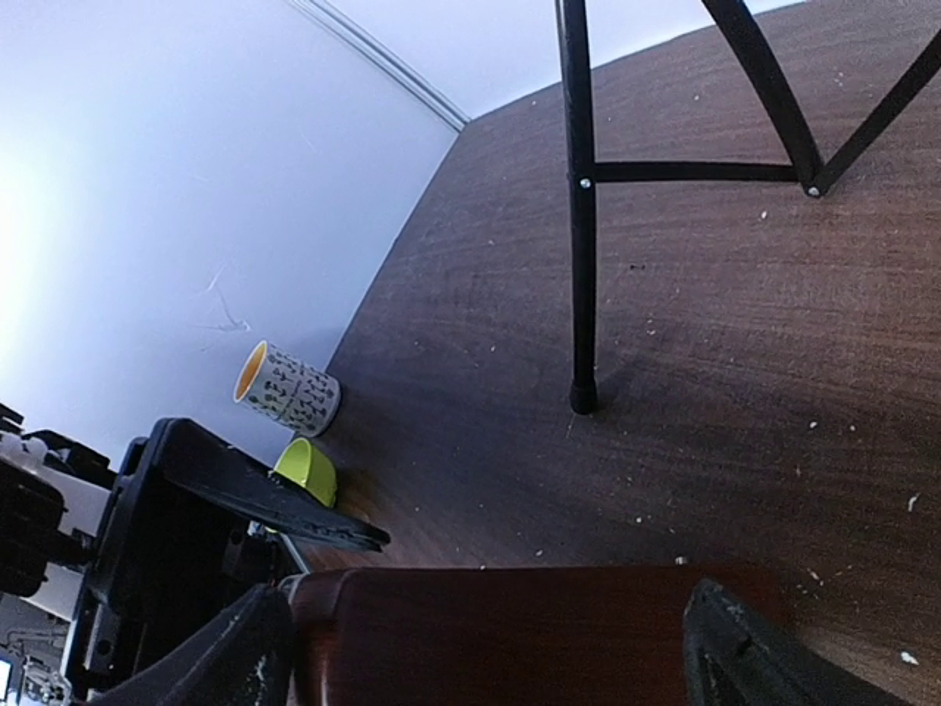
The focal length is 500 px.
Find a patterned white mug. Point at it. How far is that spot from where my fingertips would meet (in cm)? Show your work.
Where the fingertips would meet: pixel (485, 617), depth ≈ 9.2 cm
Patterned white mug: pixel (280, 386), depth ≈ 57.4 cm
Forward = object depth - fingertip depth = 57.4 - 9.2 = 48.2 cm
Right of the fingertips ≈ -24.2 cm
Down from the fingertips ≈ -1.0 cm
Straight-line distance = sqrt(forward^2 + right^2 + down^2) = sqrt(48.2^2 + (-24.2)^2 + (-1.0)^2) = 53.9 cm
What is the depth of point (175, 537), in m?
0.144
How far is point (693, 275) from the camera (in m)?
0.314
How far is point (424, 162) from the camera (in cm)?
84.6
